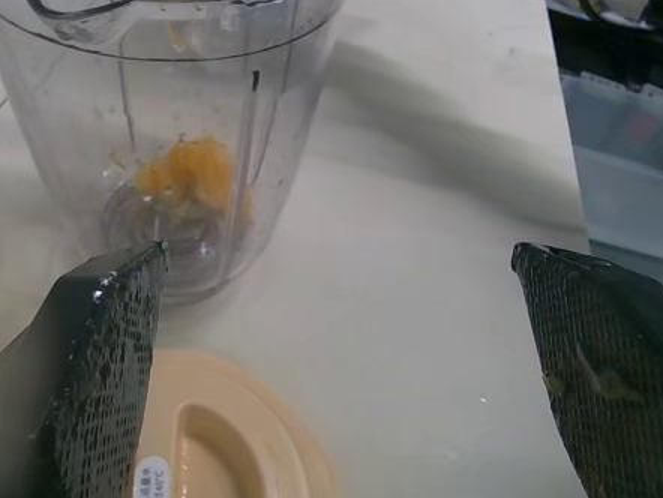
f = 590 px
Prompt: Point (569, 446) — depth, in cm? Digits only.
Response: 8.6

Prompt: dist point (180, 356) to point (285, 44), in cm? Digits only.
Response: 13.5

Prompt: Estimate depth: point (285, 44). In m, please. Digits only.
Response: 0.156

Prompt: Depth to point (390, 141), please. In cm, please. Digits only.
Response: 39.8

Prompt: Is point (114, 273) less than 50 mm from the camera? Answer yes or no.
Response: no

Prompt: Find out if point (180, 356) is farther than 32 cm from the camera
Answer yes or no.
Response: no

